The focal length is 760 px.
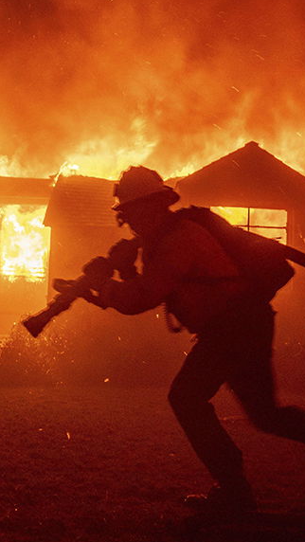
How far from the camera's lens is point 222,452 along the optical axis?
12.7 feet

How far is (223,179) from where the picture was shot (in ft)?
51.5

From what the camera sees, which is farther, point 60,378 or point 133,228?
point 60,378

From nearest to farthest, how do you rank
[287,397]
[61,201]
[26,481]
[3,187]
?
1. [26,481]
2. [287,397]
3. [61,201]
4. [3,187]

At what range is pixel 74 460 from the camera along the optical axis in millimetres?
5524

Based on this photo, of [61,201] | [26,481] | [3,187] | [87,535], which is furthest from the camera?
[3,187]

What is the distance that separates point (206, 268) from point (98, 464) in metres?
2.33

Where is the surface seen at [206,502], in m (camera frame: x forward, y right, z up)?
(3.97, 0.28, -1.20)

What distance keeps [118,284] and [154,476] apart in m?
1.80

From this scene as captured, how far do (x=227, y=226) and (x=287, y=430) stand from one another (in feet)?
3.46

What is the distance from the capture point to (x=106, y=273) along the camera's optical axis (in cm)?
384

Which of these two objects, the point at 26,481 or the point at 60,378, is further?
the point at 60,378

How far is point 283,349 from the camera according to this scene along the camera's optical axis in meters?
13.7

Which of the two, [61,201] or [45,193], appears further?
[45,193]

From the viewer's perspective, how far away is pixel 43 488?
4.61 meters

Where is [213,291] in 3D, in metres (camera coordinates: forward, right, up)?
(3.70, 0.30, -0.10)

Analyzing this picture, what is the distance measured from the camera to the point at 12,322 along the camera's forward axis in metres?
22.1

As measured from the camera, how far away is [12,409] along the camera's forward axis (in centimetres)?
847

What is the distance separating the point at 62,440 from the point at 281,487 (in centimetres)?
238

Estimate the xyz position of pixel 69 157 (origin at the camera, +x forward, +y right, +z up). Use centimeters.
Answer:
(2357, -252, 346)

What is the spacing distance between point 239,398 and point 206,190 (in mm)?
12080

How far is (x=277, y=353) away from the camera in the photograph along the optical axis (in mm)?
13399

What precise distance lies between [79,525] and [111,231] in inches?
453
